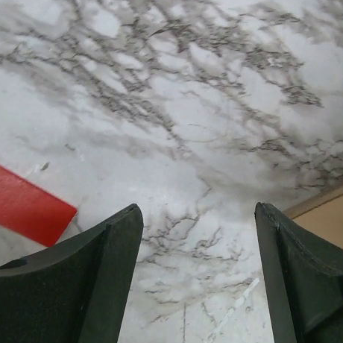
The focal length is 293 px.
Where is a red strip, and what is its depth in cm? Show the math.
Location: (16, 204)
Edge pixels: (0, 225), (25, 180)
Size in the image = √((25 - 0)² + (225 - 180)²) = 51 px
Real size ≈ 2.9 cm
Distance from the camera = focal length × real size / size in the image = 293 × 2.9 / 51 = 16.7 cm
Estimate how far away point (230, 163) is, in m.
0.27
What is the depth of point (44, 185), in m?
0.19
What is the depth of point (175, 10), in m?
0.26
